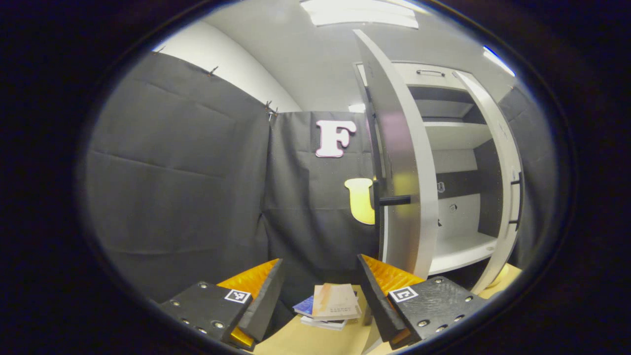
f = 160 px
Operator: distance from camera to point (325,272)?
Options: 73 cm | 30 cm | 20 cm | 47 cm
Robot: 73 cm
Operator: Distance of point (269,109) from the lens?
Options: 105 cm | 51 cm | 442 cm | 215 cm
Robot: 105 cm
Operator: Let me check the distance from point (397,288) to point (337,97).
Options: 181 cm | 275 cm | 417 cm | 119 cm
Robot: 275 cm
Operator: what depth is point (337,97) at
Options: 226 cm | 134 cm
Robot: 226 cm
